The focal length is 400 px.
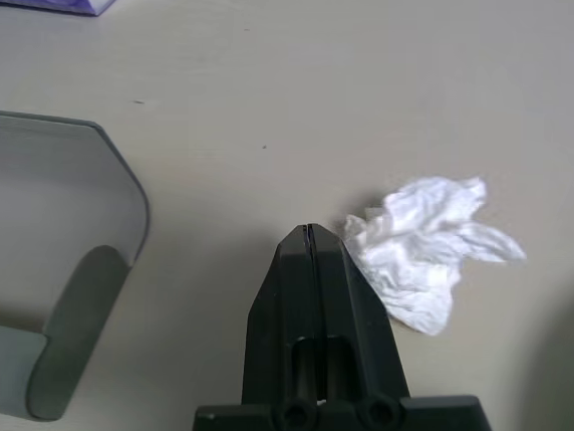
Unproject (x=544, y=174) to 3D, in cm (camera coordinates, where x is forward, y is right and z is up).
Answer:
(15.7, 10.2, 1.6)

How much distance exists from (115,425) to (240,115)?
130 mm

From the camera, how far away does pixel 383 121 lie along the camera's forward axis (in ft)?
0.577

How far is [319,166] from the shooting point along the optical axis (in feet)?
0.531

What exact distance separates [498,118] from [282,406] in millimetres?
165

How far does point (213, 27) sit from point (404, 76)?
0.110 m

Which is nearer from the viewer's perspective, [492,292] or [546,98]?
[492,292]

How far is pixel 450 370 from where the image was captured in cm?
11.6

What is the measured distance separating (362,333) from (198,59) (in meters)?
0.175

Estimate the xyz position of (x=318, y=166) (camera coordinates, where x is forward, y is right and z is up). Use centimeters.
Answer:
(16.2, 1.3, 2.0)

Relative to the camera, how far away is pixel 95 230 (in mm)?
146

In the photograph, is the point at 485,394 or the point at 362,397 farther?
the point at 485,394

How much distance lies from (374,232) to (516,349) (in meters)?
0.055

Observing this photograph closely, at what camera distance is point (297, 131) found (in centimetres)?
17.4

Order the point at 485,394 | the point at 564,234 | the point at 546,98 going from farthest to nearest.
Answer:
the point at 546,98, the point at 564,234, the point at 485,394

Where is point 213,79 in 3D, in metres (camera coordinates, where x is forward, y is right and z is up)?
(0.196, -0.037, 0.067)

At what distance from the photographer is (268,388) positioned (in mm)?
72

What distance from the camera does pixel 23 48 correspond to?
0.216 metres

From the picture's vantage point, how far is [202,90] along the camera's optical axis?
191mm

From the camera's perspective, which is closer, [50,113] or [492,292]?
[492,292]

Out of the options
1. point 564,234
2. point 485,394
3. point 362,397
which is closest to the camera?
point 362,397

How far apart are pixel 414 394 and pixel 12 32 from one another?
27.7cm

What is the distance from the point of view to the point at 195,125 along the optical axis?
0.177m
